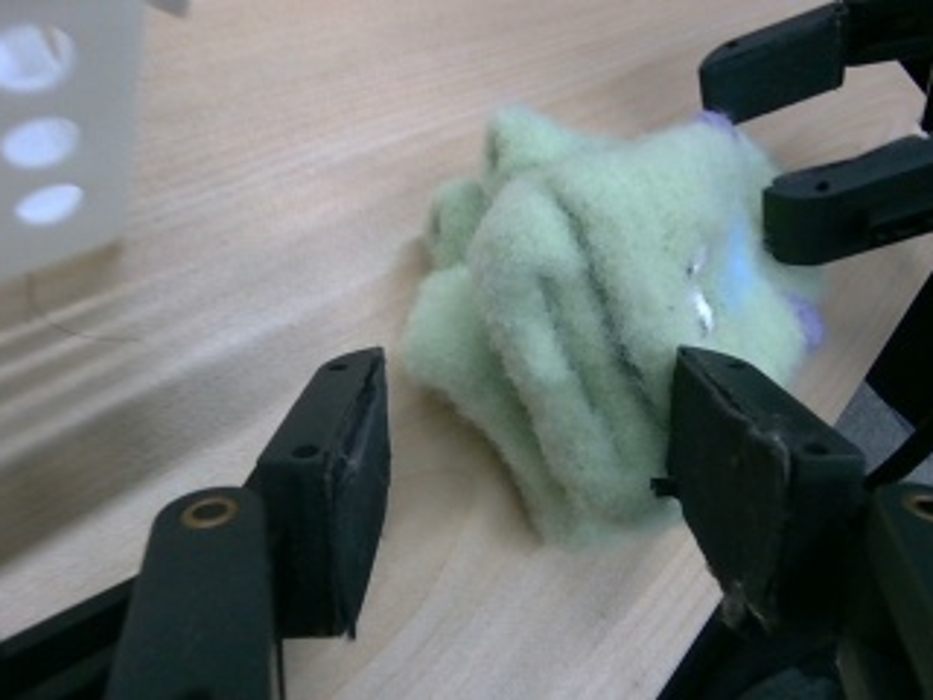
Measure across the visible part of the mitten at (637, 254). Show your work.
True span ≈ 8.6 cm
Opposite edges: (481, 434), (742, 135)
Span in the image = √((742 - 481)² + (434 - 135)²) = 397 px
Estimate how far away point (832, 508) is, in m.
0.066
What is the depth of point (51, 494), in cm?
10.0
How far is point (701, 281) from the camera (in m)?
0.121
